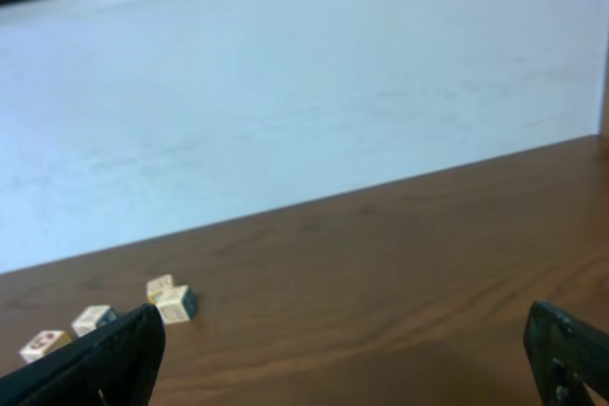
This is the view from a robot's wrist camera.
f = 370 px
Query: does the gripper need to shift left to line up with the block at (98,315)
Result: yes
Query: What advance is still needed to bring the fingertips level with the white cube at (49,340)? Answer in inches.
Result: 8.5in
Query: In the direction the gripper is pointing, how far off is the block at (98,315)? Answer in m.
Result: 0.247m
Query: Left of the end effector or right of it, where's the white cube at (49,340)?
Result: left
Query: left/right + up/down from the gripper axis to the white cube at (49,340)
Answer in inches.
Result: left: 12.2in, down: 8.9in
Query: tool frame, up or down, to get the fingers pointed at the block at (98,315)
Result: down
